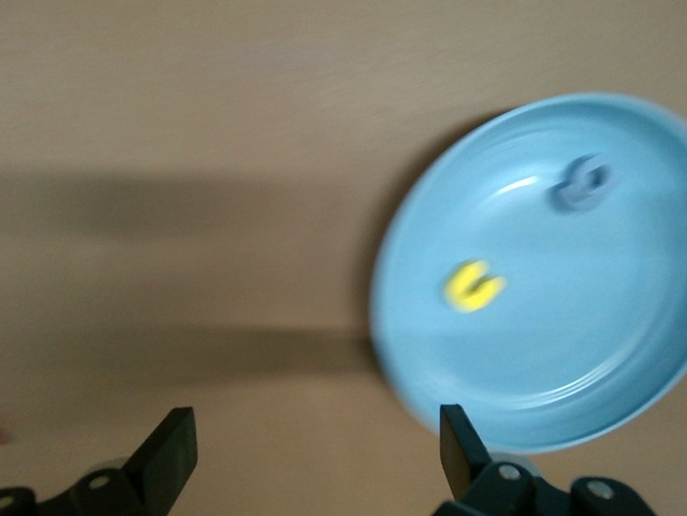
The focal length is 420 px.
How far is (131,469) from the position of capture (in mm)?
113

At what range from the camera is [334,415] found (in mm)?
250

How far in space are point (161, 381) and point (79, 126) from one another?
138 millimetres

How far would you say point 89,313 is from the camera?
217 mm

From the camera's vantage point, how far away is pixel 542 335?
247mm

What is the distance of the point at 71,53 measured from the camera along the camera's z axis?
185mm

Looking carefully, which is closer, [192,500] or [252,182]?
[252,182]

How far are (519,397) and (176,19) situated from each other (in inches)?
10.82

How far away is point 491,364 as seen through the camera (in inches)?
9.73

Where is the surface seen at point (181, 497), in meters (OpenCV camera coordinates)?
(-0.101, 0.146, 0.254)

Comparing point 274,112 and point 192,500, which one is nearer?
point 274,112

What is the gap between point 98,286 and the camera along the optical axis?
8.42 inches

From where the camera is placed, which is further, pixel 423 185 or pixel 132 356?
pixel 132 356

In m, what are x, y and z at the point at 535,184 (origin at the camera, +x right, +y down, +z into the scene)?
(0.102, -0.040, 0.222)

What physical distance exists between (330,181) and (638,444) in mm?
278

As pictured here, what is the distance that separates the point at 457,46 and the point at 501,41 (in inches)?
0.90

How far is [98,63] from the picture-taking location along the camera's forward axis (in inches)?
7.38

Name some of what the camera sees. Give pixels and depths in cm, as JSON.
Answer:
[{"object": "small blue-grey letter", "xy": [581, 183], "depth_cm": 21.8}, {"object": "small yellow letter", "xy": [472, 287], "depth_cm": 22.9}]
